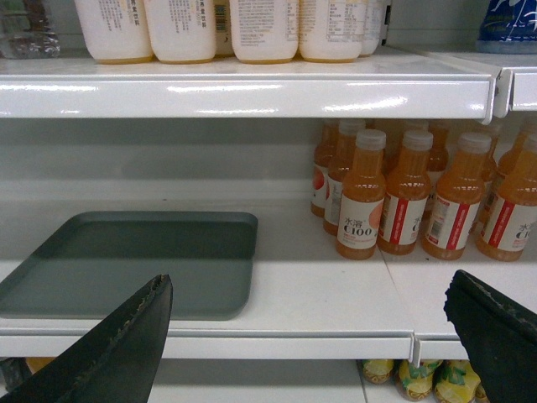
> you're the gripper. is the tray at (213, 280) less than 80 centimetres from your fingertips?
[A] No [B] Yes
[B] Yes
